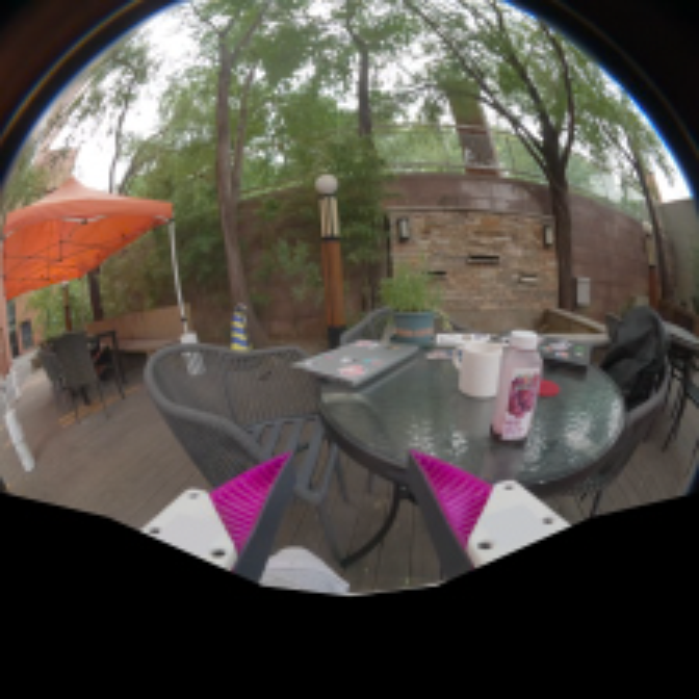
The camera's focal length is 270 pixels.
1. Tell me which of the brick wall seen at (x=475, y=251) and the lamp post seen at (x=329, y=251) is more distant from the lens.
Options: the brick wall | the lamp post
the brick wall
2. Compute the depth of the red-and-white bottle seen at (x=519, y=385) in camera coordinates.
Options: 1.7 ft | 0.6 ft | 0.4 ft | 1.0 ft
1.0 ft
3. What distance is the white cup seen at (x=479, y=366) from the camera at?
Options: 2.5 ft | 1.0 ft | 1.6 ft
1.6 ft
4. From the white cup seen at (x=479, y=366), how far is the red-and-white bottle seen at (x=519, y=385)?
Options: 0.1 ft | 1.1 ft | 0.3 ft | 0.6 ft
0.6 ft
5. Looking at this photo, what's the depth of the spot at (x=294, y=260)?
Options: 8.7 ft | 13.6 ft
8.7 ft
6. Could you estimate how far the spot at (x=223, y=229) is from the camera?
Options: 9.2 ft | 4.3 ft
9.2 ft
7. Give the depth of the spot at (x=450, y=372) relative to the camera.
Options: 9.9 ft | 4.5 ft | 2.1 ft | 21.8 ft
2.1 ft
